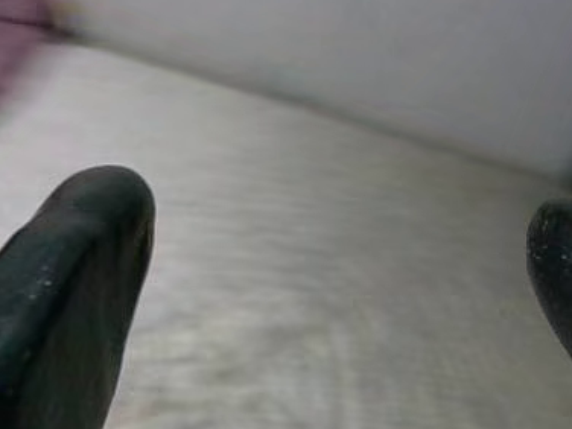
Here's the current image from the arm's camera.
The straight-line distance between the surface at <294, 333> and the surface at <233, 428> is 17 cm.
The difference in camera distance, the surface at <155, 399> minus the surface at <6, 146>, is -28 cm.
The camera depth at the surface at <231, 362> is 69 cm.
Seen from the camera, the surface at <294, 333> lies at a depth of 76 cm.
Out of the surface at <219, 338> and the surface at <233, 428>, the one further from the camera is the surface at <219, 338>.
